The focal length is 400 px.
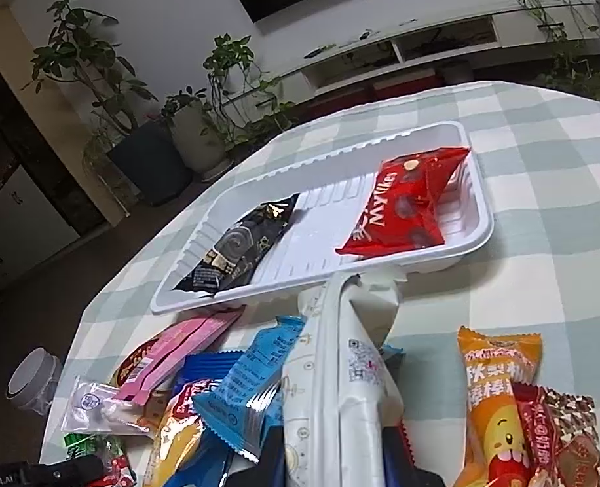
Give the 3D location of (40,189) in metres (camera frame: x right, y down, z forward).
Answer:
(-2.275, -0.609, 3.017)

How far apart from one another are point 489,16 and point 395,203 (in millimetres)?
1835

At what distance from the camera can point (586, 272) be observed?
0.617ft

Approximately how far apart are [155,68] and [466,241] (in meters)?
2.69

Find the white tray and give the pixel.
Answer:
(200, 250)

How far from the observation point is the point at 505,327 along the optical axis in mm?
189

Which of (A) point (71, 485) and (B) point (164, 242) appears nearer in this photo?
(A) point (71, 485)

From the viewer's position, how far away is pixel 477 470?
4.60 inches

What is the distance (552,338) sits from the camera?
16.9 centimetres

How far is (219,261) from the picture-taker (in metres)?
0.31

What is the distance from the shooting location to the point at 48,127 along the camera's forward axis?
8.490 ft

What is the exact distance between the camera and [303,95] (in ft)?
7.00

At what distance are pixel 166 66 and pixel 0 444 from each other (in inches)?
96.54

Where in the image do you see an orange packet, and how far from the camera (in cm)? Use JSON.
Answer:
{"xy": [495, 407], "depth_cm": 12.9}

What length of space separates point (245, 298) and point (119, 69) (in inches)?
106.72

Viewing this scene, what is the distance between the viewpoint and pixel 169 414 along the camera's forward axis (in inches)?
7.82

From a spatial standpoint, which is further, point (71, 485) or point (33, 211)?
point (33, 211)

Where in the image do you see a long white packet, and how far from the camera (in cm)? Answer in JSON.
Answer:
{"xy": [338, 381], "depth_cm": 10.8}

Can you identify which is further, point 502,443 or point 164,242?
point 164,242

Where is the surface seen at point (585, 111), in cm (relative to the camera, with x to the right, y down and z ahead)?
(28.7, -15.9, 33.0)

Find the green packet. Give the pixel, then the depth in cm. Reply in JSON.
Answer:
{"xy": [99, 453], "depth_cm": 22.4}
